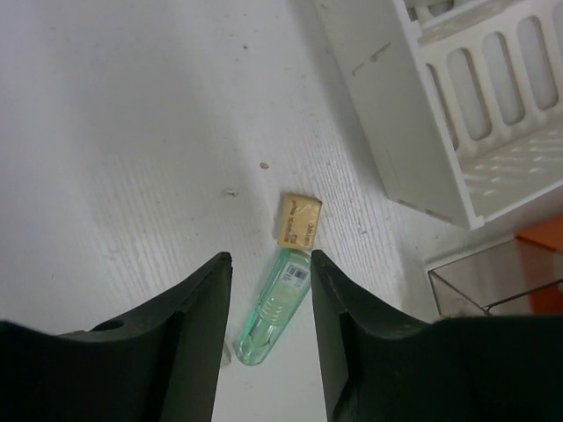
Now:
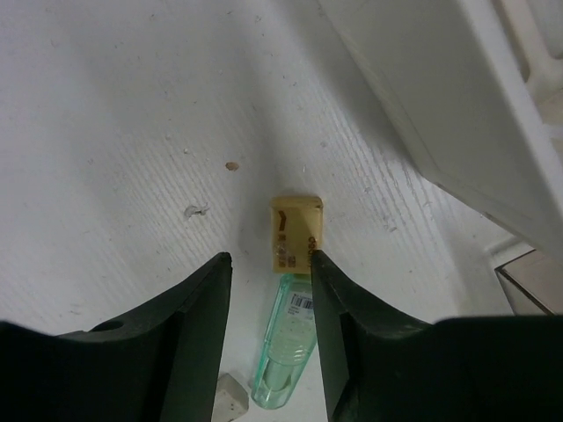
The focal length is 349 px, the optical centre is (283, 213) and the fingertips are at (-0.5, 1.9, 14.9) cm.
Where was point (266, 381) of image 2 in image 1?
[253, 337]
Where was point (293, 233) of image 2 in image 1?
[298, 218]
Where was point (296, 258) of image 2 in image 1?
[297, 236]
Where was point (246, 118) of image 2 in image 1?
[281, 136]
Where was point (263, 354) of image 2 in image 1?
[253, 315]
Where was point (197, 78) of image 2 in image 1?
[255, 103]
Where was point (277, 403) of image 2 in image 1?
[256, 359]
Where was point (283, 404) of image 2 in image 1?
[261, 361]
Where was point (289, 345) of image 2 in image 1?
[277, 306]
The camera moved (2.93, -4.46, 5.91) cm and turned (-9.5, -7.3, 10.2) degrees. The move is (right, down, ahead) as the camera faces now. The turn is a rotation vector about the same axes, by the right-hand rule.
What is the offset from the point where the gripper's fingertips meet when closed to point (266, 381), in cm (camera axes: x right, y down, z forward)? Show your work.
Match in image 1: (253, 337)
Lens distortion: small
Corrected for the turn = (253, 337) rotated by (9.5, 7.3, -10.2) degrees = (314, 274)
Parallax in y = 274 - 381 = -107 px
Pixels from centre = 274 - 213 = 61 px
Depth = (focal length * move down - pixels from centre * move ahead) / parallax = (349 * (-4.46) - 61 * 5.91) / (-107) = (-1556.54 - 360.51) / (-107) = -1917.05 / (-107) = 17.9 cm
Right of the camera = (x - centre x) * depth / focal length = (266 - 283) * 17.9 / 349 = -0.9 cm
Down from the camera = (y - centre y) * depth / focal length = (381 - 213) * 17.9 / 349 = 8.6 cm
From the fingertips = (right, down, depth) - fingertips = (-0.9, 8.6, 17.9) - (-0.5, 1.9, 14.9) = (-0.4, 6.7, 3.0) cm
Between the fingers? no
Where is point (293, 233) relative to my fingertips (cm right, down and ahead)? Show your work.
Match in image 1: (298, 218)
Lens distortion: small
Corrected for the turn = (298, 218) rotated by (9.5, 7.3, -10.2) degrees = (339, 153)
Parallax in y = 153 - 233 = -80 px
Pixels from centre = 153 - 213 = -60 px
Depth = (focal length * move down - pixels from centre * move ahead) / parallax = (349 * (-4.46) - (-60) * 5.91) / (-80) = (-1556.54 - (-354.6)) / (-80) = -1201.94 / (-80) = 15.0 cm
Right of the camera = (x - centre x) * depth / focal length = (293 - 283) * 15.0 / 349 = 0.4 cm
Down from the camera = (y - centre y) * depth / focal length = (233 - 213) * 15.0 / 349 = 0.9 cm
From the fingertips = (right, down, depth) - fingertips = (0.4, 0.9, 15.0) - (-0.5, 1.9, 14.9) = (0.9, -1.0, 0.1) cm
Between the fingers? maybe
